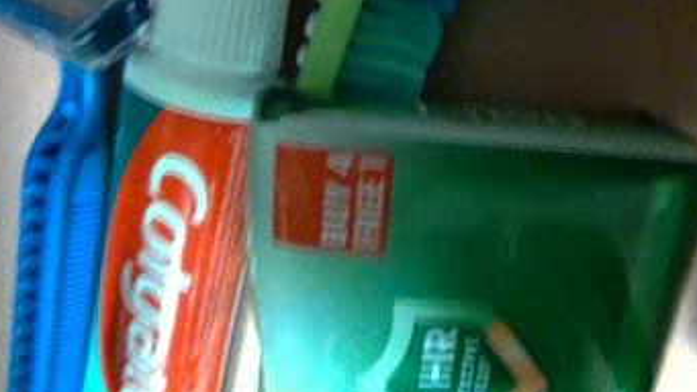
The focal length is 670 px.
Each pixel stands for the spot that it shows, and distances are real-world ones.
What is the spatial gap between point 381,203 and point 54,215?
5.5 centimetres

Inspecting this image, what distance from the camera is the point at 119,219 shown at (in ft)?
0.305

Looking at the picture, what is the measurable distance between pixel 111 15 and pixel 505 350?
6.6cm

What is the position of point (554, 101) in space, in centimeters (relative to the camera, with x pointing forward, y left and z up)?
(9.6, -3.0, 1.4)

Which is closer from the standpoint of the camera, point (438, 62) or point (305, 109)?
point (305, 109)

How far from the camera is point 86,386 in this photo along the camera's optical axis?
10.5 centimetres

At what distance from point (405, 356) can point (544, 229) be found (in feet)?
0.071

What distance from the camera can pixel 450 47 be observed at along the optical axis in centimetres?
9.6

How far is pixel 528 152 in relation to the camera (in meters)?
0.070

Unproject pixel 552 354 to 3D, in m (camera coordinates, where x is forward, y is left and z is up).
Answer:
(0.076, -0.024, -0.019)

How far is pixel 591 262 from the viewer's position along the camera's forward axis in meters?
0.073

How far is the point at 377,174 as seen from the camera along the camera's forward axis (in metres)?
0.072

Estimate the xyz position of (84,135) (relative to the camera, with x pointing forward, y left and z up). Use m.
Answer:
(0.098, 0.038, 0.009)

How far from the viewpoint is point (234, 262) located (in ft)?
0.293

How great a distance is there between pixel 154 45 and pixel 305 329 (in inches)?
1.58

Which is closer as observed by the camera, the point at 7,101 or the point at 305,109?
the point at 305,109

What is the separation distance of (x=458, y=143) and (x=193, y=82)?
34 millimetres

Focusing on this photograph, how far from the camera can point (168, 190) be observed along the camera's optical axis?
0.087 meters

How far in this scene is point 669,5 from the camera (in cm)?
9.0

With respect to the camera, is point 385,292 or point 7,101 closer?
point 385,292

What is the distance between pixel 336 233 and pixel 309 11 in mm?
37
